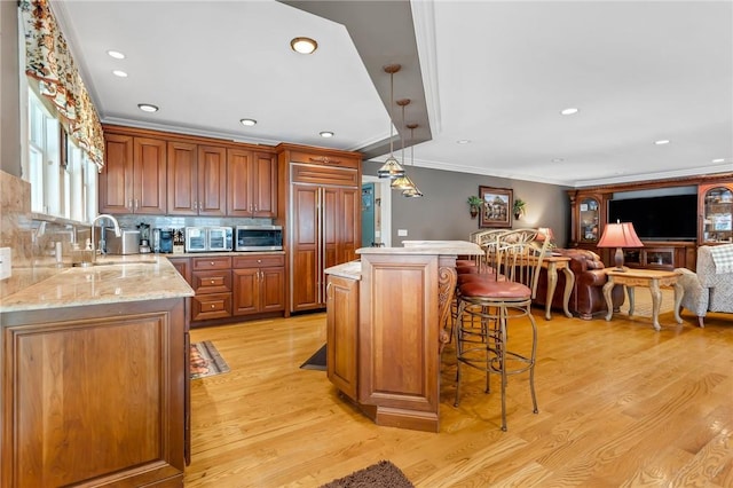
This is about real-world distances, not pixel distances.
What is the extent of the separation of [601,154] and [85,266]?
22.4ft

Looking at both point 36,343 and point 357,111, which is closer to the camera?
point 36,343

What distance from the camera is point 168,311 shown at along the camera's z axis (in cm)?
144

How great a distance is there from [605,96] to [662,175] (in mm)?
5555

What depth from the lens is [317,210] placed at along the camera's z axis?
4.75m

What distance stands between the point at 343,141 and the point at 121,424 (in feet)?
13.5

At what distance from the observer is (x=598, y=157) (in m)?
6.00

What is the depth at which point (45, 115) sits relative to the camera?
2.34 m

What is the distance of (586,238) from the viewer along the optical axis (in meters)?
8.53

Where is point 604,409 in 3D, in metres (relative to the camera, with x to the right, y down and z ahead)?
(1.47, 1.02, 2.21)

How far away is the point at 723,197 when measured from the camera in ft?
21.8

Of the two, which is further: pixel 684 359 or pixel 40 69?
pixel 684 359

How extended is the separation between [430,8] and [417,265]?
1465 millimetres

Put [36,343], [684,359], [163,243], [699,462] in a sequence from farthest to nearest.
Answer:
[163,243]
[684,359]
[699,462]
[36,343]

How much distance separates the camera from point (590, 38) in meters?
2.35

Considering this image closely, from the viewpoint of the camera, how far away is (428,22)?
2.16 metres

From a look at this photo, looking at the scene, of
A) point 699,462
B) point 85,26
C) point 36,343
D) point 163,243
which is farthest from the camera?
point 163,243

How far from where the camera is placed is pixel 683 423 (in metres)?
2.03

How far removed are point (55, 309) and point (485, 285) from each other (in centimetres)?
200

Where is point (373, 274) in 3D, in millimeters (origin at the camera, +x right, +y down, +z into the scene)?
(43, 174, 2051)

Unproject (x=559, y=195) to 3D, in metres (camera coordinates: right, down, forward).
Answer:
(4.67, -1.18, 8.65)

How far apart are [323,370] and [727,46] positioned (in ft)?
12.0
